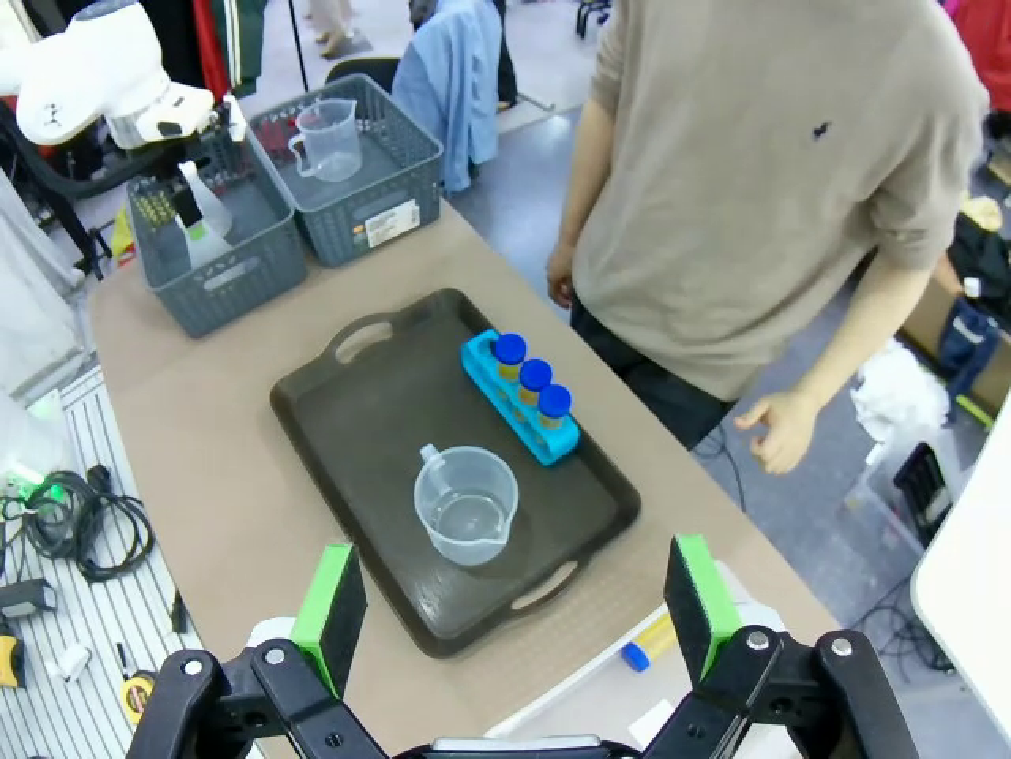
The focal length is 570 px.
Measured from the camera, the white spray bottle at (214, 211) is 78.7 cm away.
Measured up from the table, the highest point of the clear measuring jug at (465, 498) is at 11.6 cm.
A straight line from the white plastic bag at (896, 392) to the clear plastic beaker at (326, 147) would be 187.8 cm long.
